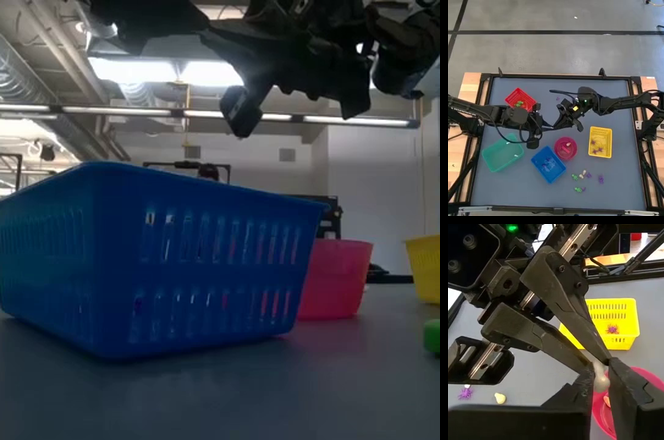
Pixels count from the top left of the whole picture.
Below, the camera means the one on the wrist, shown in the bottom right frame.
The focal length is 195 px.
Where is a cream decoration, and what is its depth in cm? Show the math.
Location: (602, 383)
Endpoints: (600, 362), (602, 392)
Apparent size = √((602 − 600)² + (392 − 362)²) = 30 px
Physical size ≈ 1.5 cm
Depth = focal length × physical size ÷ apparent size = 195 × 1.5 ÷ 30 = 9.8 cm
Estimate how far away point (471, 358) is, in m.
0.16
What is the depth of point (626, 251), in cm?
97.1
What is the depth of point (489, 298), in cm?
14.5
